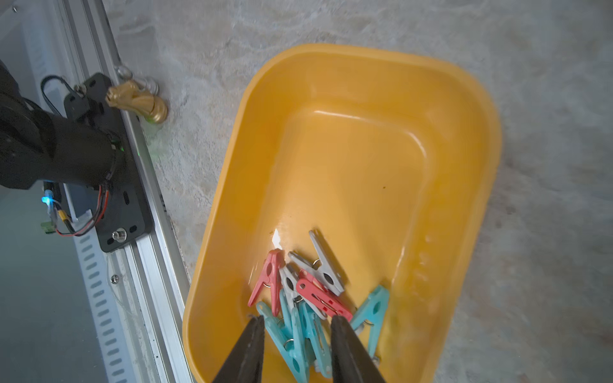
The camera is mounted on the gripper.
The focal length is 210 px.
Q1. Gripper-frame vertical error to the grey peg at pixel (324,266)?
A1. 42mm down

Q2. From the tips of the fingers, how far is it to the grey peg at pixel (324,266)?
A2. approx. 96mm

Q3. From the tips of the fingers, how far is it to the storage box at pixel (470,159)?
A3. approx. 137mm

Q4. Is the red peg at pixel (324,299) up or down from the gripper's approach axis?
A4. down

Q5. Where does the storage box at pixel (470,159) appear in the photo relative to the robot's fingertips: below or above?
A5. above

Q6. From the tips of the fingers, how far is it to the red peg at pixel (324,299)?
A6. approx. 94mm

